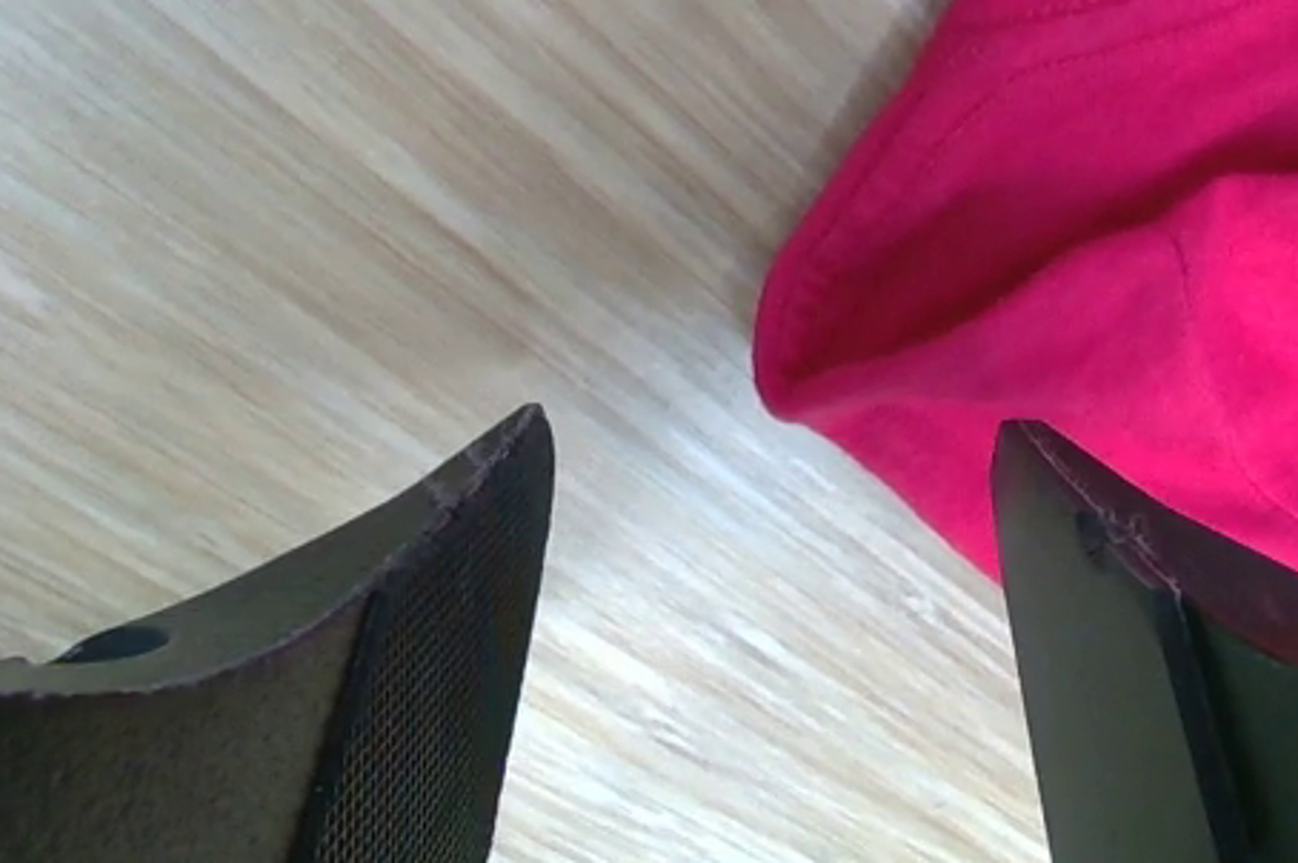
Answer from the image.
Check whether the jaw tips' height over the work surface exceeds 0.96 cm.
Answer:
Yes
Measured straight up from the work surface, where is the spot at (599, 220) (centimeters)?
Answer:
0.0
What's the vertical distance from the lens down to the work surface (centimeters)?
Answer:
15.2
